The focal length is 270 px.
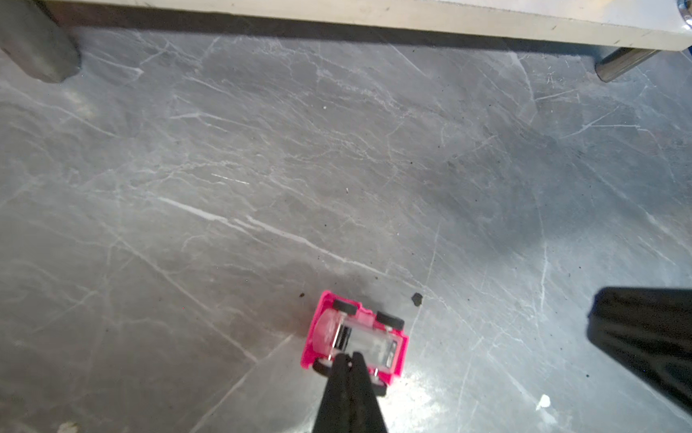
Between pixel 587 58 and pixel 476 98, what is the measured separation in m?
0.182

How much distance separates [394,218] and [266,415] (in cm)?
11.7

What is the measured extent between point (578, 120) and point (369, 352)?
0.293 metres

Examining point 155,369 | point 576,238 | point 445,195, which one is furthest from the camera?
point 576,238

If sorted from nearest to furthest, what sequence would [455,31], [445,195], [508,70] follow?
[455,31]
[445,195]
[508,70]

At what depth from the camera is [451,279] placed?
174 millimetres

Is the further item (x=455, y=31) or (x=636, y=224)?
(x=636, y=224)

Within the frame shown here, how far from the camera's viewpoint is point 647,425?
19.8 cm

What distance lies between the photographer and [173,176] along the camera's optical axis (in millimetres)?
138

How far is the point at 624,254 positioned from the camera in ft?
0.764

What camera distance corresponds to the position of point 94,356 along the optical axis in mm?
114

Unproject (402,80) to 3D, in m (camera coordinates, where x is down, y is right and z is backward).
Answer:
(-0.094, 0.042, -0.198)

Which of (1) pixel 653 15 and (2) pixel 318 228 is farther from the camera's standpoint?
(1) pixel 653 15

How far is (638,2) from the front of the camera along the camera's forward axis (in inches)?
7.99

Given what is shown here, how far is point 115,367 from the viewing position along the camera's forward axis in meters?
0.115

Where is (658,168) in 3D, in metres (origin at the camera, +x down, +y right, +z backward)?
(-0.048, 0.332, -0.281)

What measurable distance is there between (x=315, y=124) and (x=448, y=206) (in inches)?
4.05

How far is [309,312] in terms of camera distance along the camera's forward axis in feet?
0.470

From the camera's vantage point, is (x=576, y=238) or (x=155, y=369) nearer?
(x=155, y=369)

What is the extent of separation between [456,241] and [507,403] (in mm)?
97

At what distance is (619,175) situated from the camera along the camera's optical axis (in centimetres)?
25.7

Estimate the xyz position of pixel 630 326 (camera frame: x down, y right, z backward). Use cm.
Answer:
(2.6, 7.2, -6.8)

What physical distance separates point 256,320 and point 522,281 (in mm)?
179
